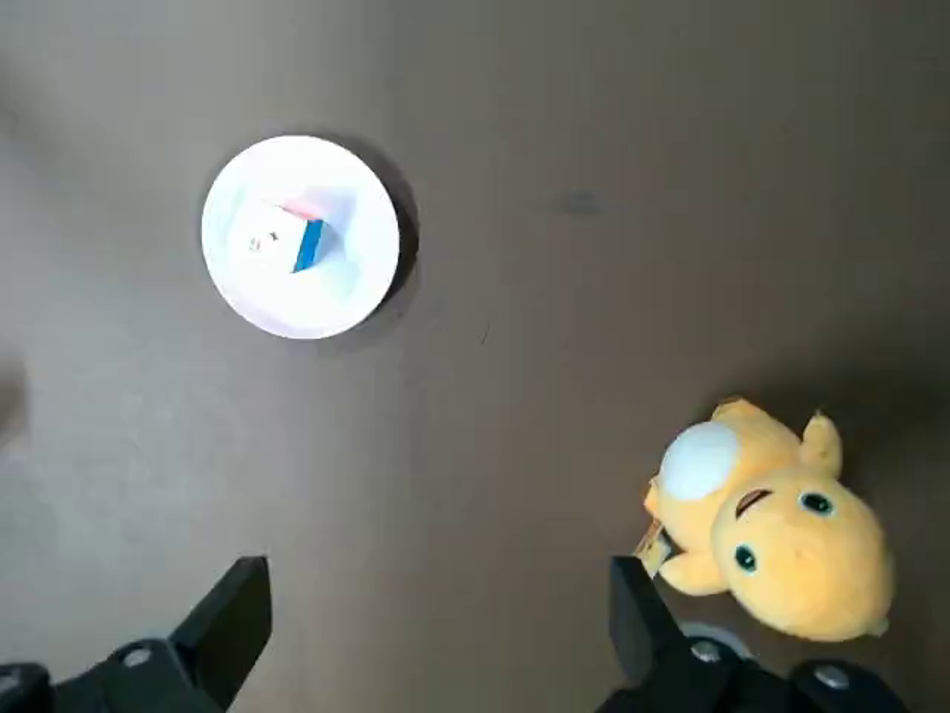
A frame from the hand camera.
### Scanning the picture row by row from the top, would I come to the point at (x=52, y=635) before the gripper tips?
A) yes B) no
B)

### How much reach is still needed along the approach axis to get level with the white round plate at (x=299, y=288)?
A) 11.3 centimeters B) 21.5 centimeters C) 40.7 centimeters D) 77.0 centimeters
C)

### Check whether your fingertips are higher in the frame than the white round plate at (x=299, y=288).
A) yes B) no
B)

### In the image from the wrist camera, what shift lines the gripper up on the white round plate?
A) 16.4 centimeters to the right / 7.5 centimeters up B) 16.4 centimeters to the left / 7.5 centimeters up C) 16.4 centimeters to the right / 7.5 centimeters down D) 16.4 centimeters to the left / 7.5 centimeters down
B)

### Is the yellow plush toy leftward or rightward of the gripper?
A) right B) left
A)

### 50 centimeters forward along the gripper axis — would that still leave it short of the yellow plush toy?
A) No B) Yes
A)

